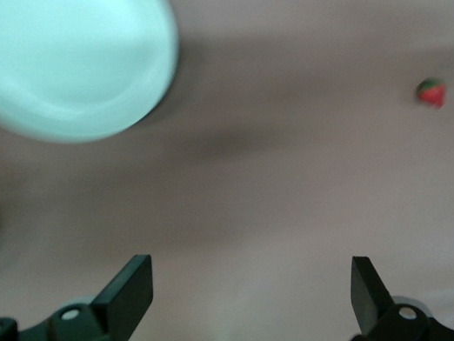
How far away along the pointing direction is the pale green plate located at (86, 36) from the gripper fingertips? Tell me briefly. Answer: Close to 17.9 cm.
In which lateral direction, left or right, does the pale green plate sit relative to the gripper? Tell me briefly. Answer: From what I can see, left.
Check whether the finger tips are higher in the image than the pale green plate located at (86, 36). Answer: No.
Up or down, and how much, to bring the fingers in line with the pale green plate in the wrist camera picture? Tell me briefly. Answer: 14.5 cm up in the tool frame.
